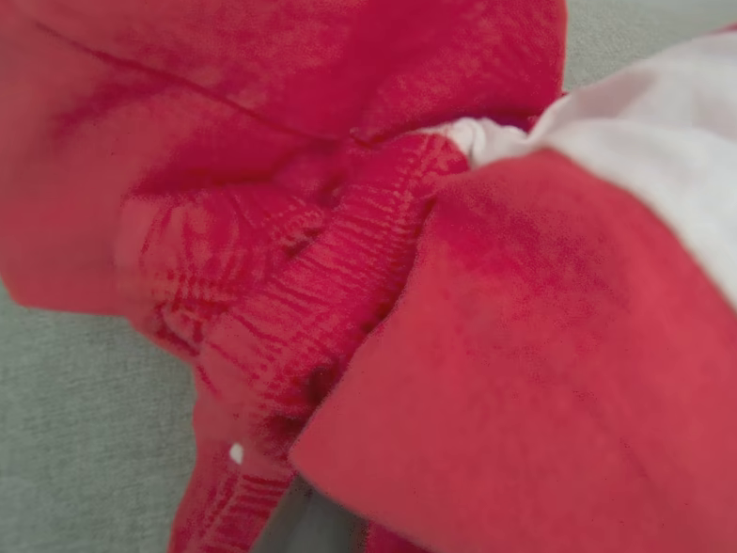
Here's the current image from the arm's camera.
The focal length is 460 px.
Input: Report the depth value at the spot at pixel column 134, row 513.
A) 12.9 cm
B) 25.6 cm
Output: A)
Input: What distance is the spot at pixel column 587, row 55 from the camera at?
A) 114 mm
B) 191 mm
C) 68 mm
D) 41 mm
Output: B)
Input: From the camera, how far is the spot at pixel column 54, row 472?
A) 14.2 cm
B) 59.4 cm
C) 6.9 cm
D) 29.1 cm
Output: A)
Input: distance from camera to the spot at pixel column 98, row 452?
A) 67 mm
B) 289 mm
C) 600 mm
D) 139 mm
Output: D)
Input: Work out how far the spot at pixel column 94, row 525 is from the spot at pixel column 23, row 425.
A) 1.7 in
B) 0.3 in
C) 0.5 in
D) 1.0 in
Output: A)
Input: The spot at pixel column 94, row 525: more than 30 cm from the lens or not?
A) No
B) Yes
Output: A)
